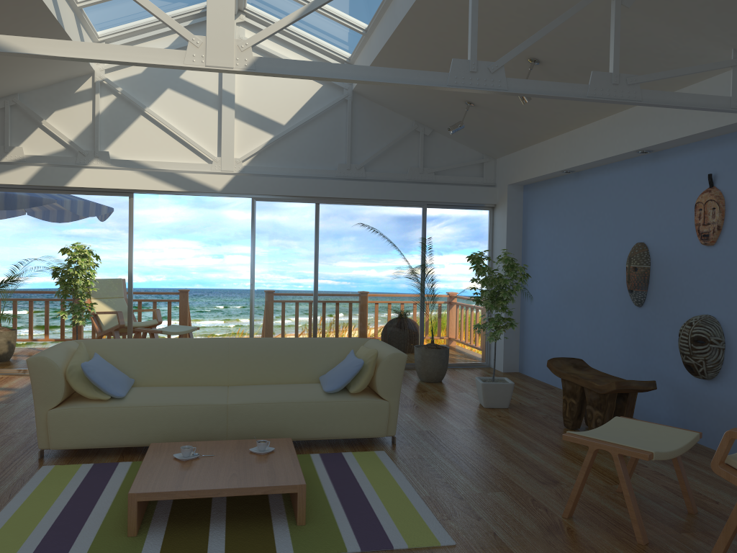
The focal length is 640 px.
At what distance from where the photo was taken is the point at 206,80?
280 inches

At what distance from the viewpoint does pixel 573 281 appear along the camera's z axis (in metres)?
6.37

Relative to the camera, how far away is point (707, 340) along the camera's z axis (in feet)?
14.4

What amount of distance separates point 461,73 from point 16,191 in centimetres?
533

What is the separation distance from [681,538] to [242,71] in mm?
3125

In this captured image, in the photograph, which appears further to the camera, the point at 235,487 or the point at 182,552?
the point at 235,487

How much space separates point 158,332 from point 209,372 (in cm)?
291

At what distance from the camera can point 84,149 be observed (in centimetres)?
687

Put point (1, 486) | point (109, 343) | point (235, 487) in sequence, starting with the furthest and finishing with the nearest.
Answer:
point (109, 343) > point (1, 486) > point (235, 487)

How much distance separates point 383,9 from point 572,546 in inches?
185

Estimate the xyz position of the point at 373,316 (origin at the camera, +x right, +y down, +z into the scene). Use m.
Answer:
(0.06, 0.47, 7.55)

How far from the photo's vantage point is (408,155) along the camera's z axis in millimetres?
7611

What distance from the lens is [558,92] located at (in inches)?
144

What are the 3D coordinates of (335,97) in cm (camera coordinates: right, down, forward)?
(-38, -208, 741)

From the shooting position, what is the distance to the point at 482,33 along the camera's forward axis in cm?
492

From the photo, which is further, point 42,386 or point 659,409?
point 659,409

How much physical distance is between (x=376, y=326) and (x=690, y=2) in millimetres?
4800

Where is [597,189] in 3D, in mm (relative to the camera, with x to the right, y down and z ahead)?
(2141, -817, 5962)

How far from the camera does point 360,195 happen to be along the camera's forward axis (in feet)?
24.3

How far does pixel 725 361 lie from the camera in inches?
173

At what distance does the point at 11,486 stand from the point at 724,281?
183 inches

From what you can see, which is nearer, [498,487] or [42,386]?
[498,487]

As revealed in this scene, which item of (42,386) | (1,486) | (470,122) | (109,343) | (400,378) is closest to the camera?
(1,486)
